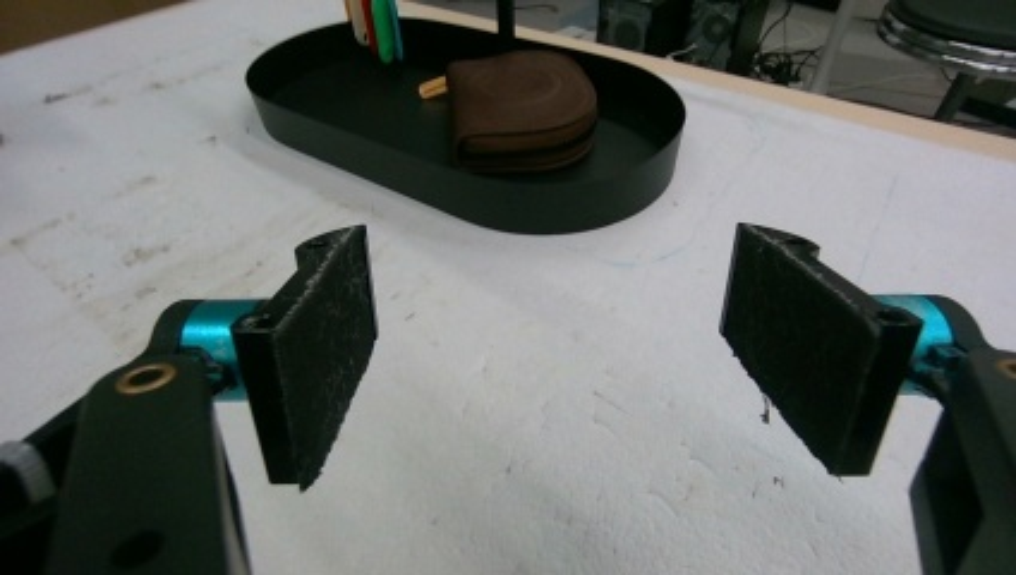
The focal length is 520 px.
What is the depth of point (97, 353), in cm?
21.5
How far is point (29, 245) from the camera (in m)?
0.268
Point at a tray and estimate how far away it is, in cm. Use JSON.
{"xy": [573, 200], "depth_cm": 24.2}
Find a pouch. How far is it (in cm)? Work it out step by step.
Position in the image: (521, 111)
Endpoints: (452, 119), (598, 104)
Size in pixels = √((598 - 452)² + (119 - 104)²) = 147 px
Actual size ≈ 8.1 cm
Distance = focal length · actual size / size in pixels = 520 · 8.1 / 147 = 28.7 cm
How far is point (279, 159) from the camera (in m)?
0.319
